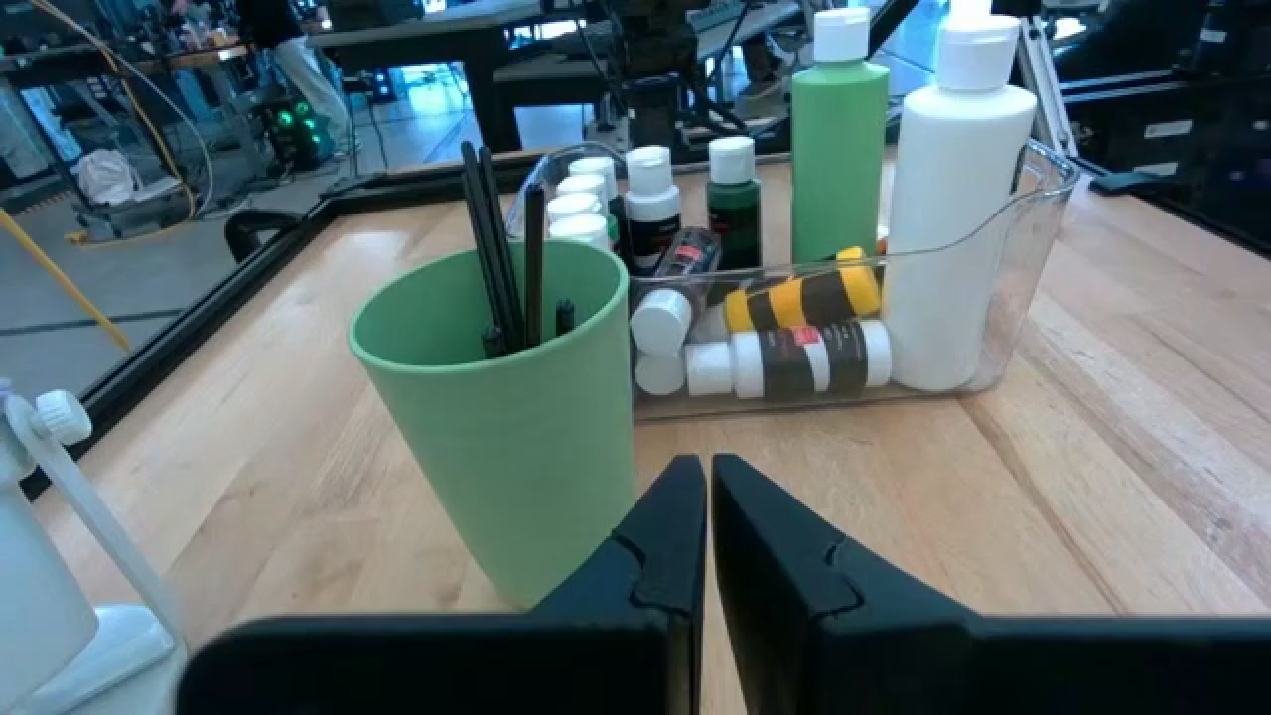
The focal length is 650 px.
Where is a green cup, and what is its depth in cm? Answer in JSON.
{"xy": [517, 447], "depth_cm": 18.5}
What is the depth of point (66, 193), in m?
4.14
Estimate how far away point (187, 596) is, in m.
0.28
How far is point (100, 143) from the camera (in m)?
3.91
